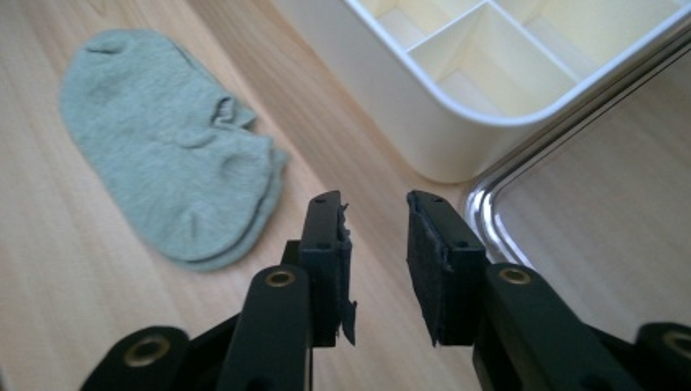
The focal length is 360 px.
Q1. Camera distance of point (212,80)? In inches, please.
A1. approximately 8.2 in

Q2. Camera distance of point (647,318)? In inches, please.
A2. approximately 6.4 in

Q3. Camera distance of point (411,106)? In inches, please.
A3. approximately 5.3 in

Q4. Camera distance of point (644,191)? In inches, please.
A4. approximately 7.1 in

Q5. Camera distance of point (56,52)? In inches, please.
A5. approximately 8.7 in

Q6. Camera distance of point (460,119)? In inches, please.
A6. approximately 4.4 in

